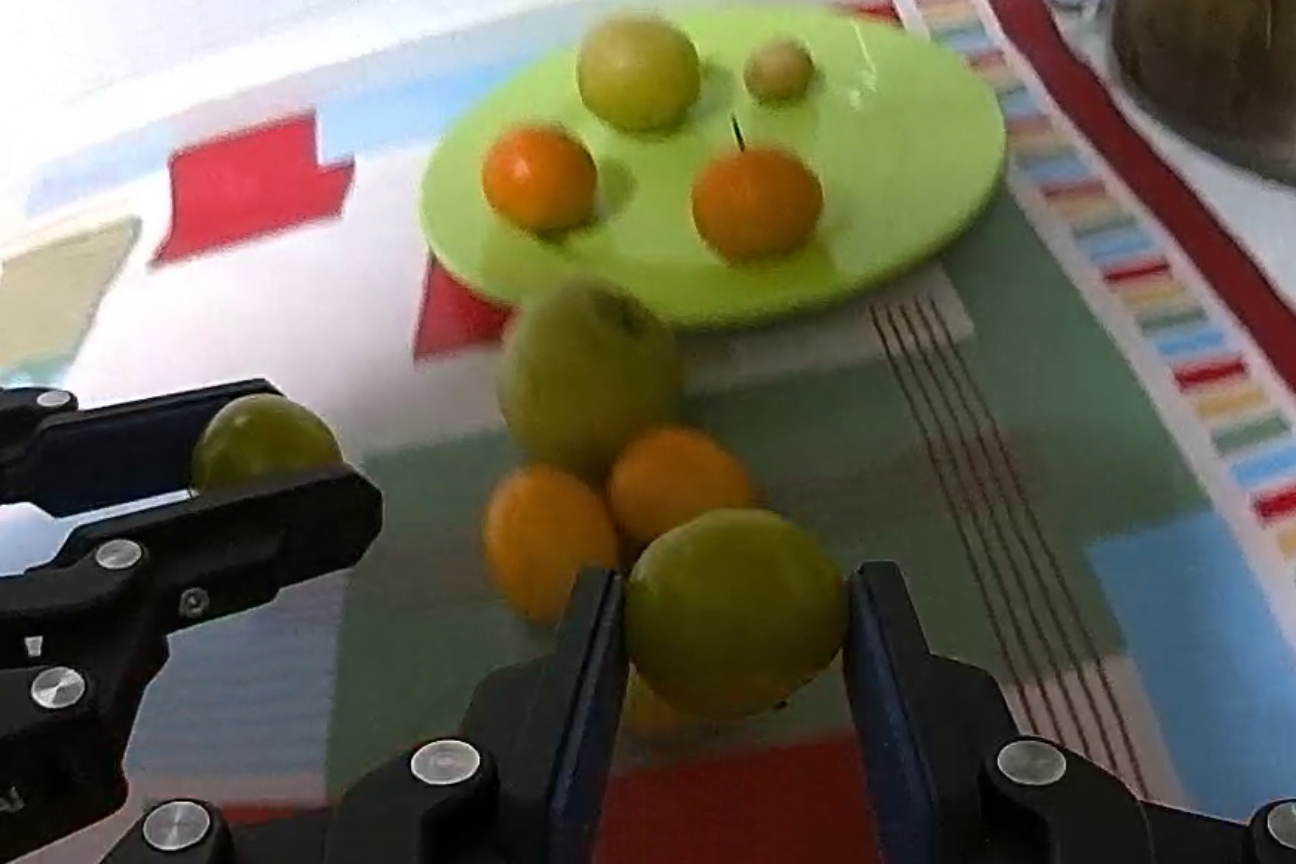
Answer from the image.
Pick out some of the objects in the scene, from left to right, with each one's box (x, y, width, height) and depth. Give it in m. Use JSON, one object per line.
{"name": "light green plate", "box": [420, 6, 585, 322], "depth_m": 0.334}
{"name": "orange fruit", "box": [481, 123, 117, 112], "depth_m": 0.302}
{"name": "orange fruit", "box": [482, 465, 139, 161], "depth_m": 0.201}
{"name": "orange fruit", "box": [606, 425, 150, 120], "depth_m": 0.209}
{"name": "orange fruit", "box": [621, 670, 87, 71], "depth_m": 0.181}
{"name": "orange fruit", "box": [692, 145, 130, 118], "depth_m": 0.276}

